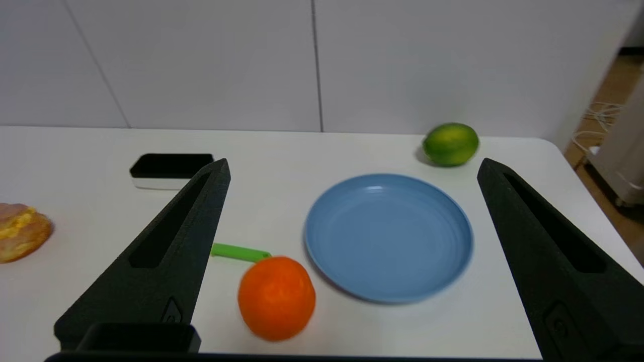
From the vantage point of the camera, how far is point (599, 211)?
1.401 ft

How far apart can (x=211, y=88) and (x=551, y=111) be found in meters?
0.583

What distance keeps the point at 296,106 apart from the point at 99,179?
1.169ft

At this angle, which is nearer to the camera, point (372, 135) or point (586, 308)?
point (586, 308)

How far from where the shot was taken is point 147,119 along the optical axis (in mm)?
657

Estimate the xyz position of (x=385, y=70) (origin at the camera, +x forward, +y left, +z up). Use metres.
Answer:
(0.524, -0.097, 0.181)

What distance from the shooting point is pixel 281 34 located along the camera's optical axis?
509 mm

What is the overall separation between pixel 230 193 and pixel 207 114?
217mm

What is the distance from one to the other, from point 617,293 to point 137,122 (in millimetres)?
758

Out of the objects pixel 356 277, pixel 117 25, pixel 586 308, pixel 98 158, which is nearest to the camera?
pixel 586 308

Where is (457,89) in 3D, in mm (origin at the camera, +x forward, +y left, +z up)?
(528, -215, 152)

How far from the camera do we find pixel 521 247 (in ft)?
0.298

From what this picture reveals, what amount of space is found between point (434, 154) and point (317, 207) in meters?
0.206

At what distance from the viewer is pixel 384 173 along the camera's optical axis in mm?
517

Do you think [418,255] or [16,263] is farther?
[16,263]

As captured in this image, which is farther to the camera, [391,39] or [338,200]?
[391,39]

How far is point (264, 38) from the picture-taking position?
0.517m

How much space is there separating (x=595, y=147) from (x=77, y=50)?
1962 millimetres

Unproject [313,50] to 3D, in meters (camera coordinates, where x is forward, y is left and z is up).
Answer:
(0.518, 0.018, 0.211)

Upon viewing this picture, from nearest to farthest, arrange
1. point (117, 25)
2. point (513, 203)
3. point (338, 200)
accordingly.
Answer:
1. point (513, 203)
2. point (338, 200)
3. point (117, 25)

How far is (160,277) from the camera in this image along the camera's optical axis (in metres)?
0.071

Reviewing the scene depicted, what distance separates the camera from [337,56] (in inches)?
20.38

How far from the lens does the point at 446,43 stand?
0.484 m
